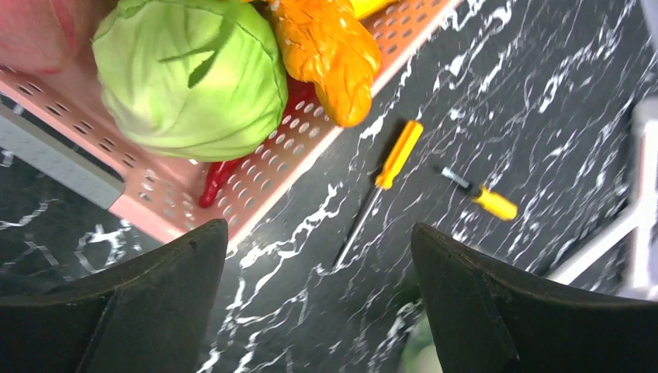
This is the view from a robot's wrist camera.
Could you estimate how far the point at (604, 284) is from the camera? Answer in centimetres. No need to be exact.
Around 64 centimeters
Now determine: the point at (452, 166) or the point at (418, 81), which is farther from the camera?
The point at (452, 166)
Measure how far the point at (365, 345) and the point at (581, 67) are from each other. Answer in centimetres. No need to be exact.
Around 44 centimeters
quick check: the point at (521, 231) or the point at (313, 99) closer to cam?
The point at (313, 99)
